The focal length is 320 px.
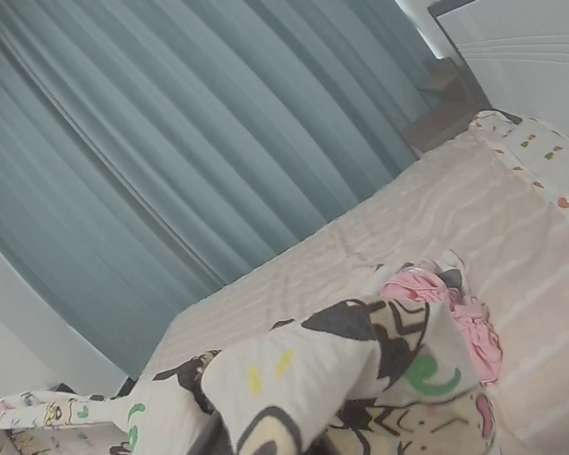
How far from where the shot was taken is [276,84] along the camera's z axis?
4.668 feet

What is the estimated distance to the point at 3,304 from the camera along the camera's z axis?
6.650 feet

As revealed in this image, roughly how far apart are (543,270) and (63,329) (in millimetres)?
3220

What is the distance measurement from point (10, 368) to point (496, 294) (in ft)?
10.567

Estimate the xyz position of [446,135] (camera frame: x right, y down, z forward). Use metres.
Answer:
(0.664, -0.368, 1.190)

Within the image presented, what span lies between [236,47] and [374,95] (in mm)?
693

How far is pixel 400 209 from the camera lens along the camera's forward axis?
3.315ft

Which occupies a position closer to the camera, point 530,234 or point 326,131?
point 530,234

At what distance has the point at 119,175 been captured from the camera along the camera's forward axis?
170.8 cm

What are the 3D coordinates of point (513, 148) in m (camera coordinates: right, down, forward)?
(0.555, -0.185, 0.663)

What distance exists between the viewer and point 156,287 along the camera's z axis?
2059 millimetres

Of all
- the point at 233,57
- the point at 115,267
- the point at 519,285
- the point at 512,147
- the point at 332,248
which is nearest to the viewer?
the point at 519,285

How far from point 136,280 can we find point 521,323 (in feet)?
7.176

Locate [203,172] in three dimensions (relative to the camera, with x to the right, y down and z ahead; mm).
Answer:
(-434, -297, 1656)

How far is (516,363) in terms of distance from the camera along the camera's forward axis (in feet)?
1.211

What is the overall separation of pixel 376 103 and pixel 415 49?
0.322 m

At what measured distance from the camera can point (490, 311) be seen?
1.450 ft

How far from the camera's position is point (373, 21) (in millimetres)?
1269

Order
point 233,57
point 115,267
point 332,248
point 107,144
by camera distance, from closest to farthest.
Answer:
point 332,248 → point 233,57 → point 107,144 → point 115,267

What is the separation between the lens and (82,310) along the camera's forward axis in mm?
2320

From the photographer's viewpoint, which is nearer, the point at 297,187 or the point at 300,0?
the point at 300,0

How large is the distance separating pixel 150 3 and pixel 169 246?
1389 millimetres

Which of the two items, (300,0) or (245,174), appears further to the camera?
(245,174)
